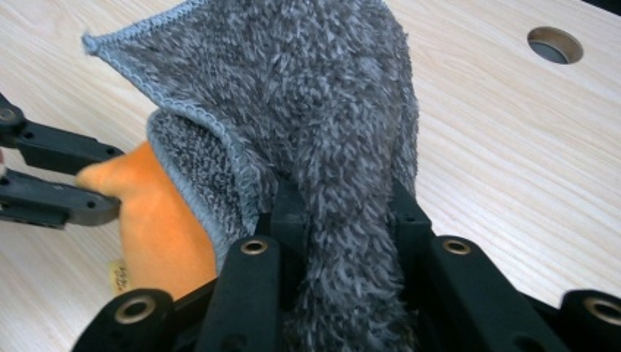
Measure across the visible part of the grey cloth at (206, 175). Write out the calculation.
Physical size ≈ 13.2 cm
Endpoints: (81, 175), (415, 175)
Apparent size = 415 - 81 = 334 px
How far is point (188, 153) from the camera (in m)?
0.100
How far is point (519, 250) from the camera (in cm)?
20.6
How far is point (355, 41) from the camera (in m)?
0.098
